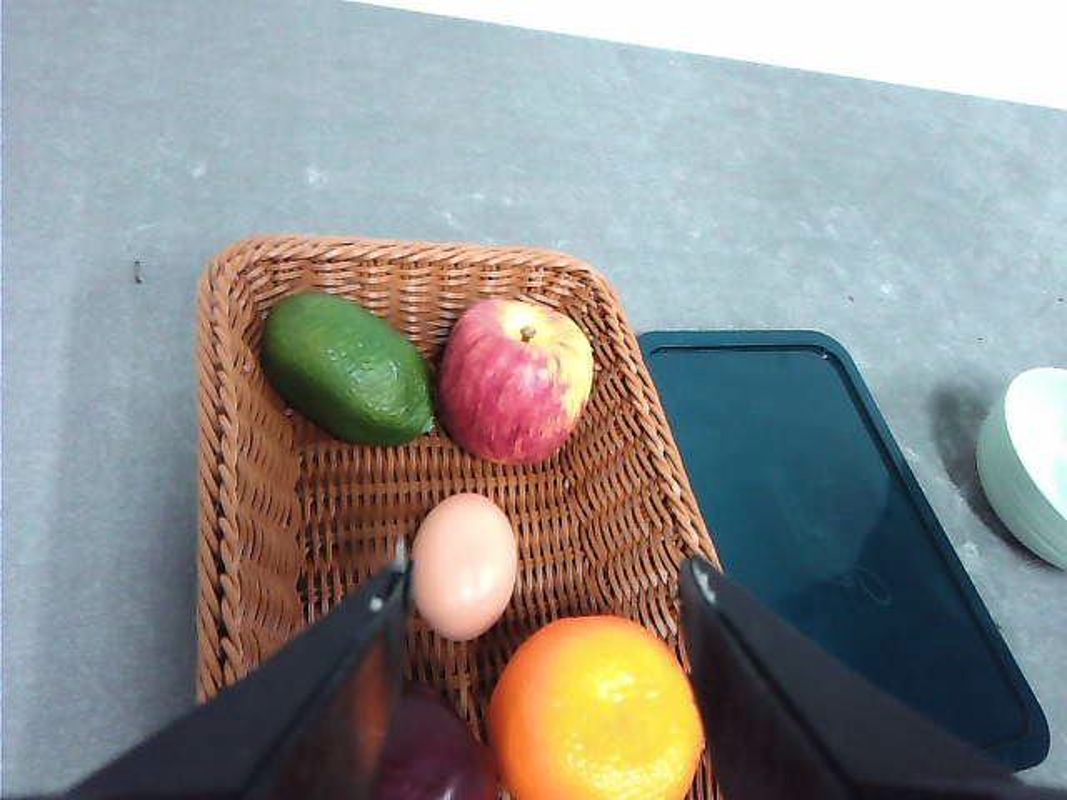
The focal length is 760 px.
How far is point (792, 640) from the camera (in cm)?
9.6
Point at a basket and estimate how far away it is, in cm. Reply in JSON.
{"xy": [225, 417], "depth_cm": 28.9}
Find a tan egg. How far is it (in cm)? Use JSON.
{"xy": [462, 567], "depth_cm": 29.8}
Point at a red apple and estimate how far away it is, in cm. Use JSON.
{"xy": [515, 379], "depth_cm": 32.5}
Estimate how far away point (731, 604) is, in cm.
10.7
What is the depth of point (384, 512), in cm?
34.4
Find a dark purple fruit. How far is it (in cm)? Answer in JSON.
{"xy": [429, 757], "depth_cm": 23.8}
